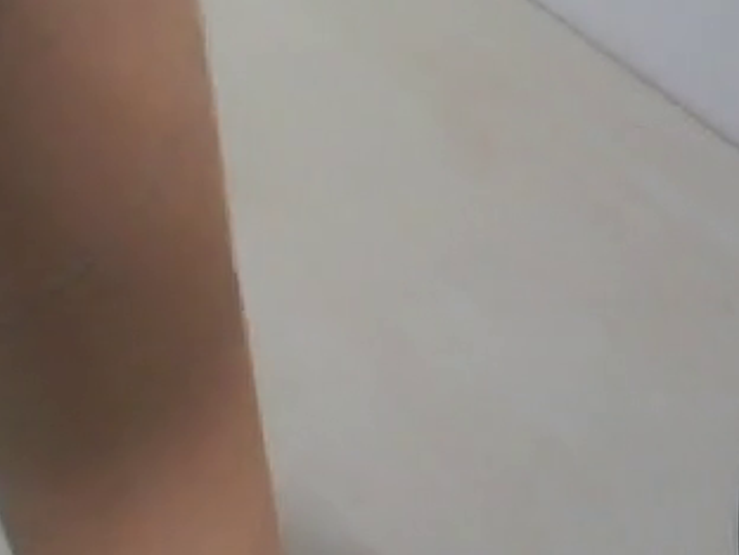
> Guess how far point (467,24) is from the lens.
The z-distance from the camera to point (467,24) is 0.619 meters.
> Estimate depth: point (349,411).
The estimated depth of point (349,411) from the camera is 0.426 meters.
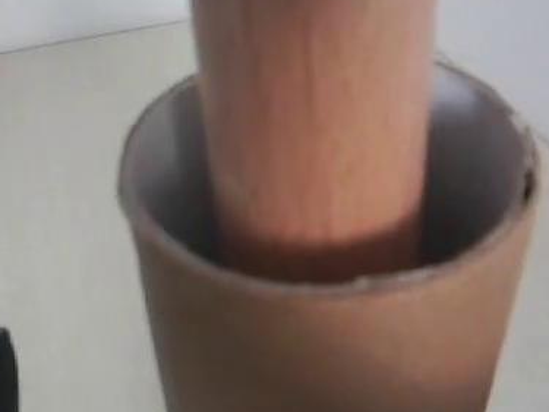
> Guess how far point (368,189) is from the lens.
The z-distance from the camera to point (368,189) is 0.074 meters.
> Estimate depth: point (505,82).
The estimated depth of point (505,82) from the camera is 0.588 meters.
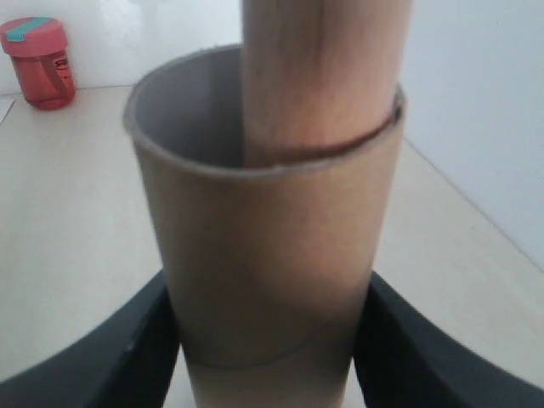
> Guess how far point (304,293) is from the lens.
The z-distance from the camera to point (304,293) is 0.077 meters.
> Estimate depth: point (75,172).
The estimated depth of point (75,172) from the camera is 0.508 meters.
